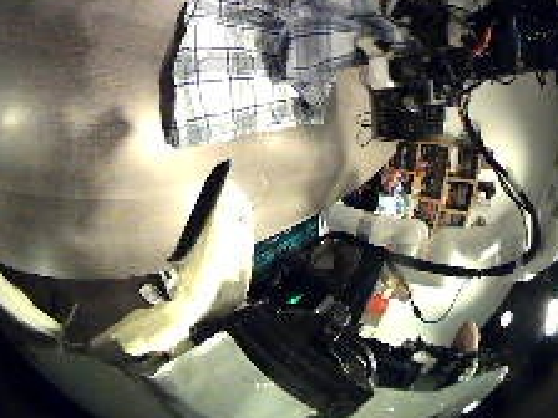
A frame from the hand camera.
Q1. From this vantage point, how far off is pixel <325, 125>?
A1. Roughly 13.4 inches from the viewpoint.

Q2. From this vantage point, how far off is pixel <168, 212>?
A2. Roughly 7.8 inches from the viewpoint.

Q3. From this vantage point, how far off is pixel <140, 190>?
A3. Roughly 6.6 inches from the viewpoint.

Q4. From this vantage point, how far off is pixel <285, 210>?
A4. Roughly 13.5 inches from the viewpoint.

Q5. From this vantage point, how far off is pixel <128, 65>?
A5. Roughly 4.1 inches from the viewpoint.

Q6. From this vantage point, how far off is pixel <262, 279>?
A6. Roughly 21.0 inches from the viewpoint.

